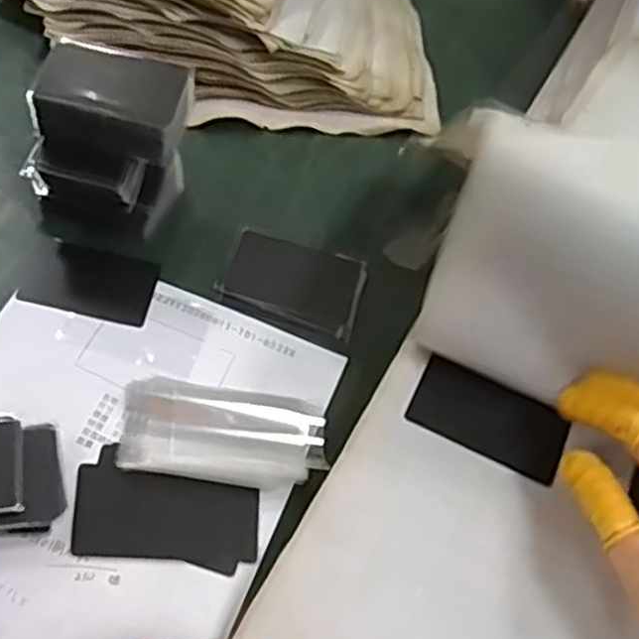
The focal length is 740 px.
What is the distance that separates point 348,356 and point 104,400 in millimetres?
156

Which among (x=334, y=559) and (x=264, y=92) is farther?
(x=264, y=92)

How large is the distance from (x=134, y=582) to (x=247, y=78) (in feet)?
1.249

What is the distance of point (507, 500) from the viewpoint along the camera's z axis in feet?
1.337

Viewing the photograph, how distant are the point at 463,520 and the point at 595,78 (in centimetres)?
34.9

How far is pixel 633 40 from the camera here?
0.602 meters

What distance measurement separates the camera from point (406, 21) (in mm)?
664

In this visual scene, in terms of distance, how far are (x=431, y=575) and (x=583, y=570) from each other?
3.04 inches

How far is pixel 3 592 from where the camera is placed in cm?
35.2

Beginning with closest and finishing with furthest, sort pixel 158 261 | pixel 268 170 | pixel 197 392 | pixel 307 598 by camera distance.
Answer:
pixel 307 598 → pixel 197 392 → pixel 158 261 → pixel 268 170

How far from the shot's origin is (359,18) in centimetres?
63.6

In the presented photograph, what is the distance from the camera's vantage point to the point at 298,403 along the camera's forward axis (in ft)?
1.488

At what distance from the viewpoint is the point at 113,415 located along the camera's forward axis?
422mm

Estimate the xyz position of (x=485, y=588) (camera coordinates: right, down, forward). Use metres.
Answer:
(0.081, 0.136, 0.381)

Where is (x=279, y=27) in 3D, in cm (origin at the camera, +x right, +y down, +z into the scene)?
(-3.5, -21.8, 59.2)

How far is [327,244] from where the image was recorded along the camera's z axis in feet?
1.747

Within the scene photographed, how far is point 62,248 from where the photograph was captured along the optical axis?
48.6cm

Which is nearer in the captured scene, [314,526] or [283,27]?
[314,526]

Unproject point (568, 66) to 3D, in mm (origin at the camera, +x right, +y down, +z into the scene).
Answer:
(194, -201, 676)

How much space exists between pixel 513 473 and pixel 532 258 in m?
0.118

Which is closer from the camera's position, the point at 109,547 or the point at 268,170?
the point at 109,547

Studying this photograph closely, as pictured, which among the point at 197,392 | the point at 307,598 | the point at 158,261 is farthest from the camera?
the point at 158,261

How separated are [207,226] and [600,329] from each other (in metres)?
0.254
